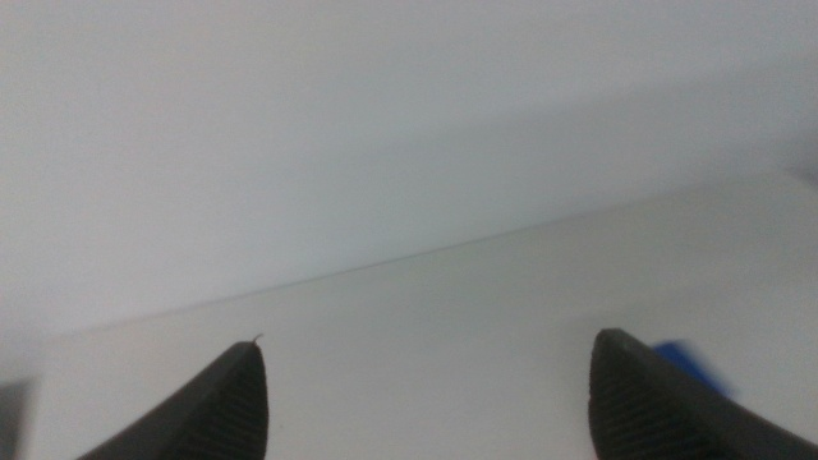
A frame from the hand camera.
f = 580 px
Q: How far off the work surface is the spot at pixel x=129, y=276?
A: 7.0 cm
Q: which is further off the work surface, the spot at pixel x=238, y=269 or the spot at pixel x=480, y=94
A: the spot at pixel x=480, y=94
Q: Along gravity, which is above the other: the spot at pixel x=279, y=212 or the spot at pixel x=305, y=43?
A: the spot at pixel x=305, y=43
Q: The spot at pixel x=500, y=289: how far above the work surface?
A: 0.0 cm
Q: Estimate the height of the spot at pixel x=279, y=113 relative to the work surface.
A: 22.7 cm
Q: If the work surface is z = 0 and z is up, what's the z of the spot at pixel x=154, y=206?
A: 15.0 cm
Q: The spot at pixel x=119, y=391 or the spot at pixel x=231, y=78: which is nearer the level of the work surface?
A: the spot at pixel x=119, y=391
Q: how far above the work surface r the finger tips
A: 38.5 cm
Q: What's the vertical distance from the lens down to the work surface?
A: 48.4 cm
